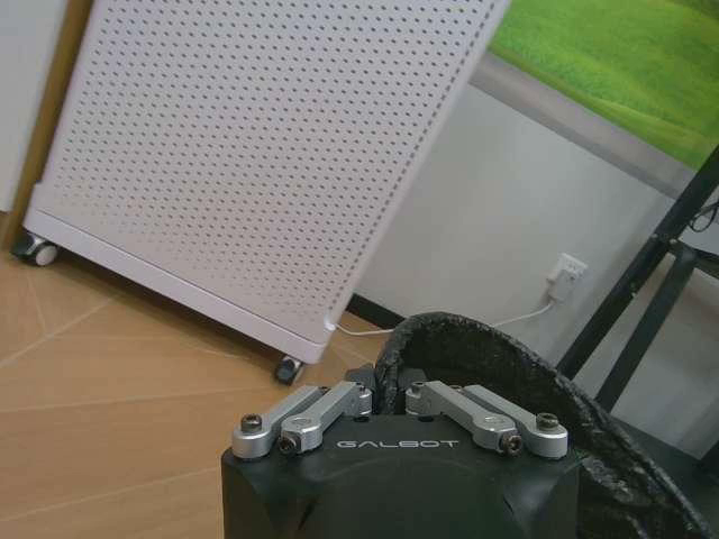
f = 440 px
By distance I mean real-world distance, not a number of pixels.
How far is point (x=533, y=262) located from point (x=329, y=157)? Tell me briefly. Best guess: 30.1 in.
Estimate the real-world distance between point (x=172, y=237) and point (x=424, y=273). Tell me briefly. 28.1 in or so.
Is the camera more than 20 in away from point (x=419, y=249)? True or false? True
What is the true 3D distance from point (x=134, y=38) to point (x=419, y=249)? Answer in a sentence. It comes to 32.1 in.
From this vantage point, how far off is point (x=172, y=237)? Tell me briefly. Estimated at 29.4 in.
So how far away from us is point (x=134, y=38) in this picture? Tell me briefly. Somewhere near 25.9 in.
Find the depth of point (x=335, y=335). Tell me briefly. 43.8 in or so.
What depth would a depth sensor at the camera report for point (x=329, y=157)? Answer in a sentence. It's 27.6 in away.
